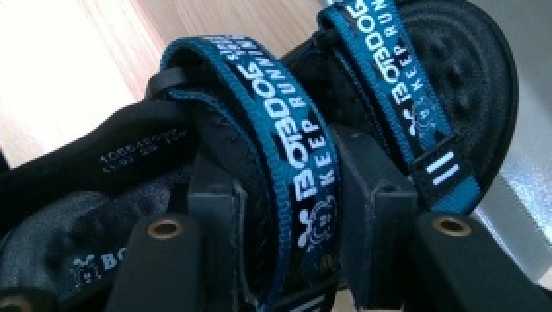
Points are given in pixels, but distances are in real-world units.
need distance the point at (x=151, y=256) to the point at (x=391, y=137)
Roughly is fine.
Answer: 6 cm
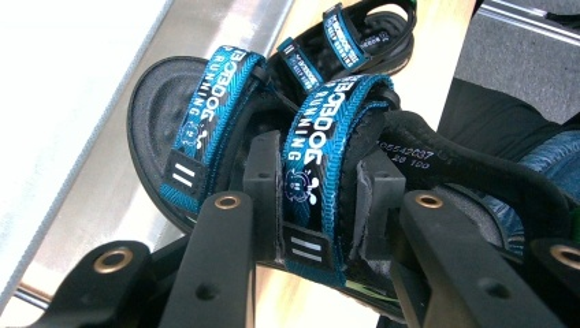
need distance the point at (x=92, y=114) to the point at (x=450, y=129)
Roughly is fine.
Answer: 45 cm
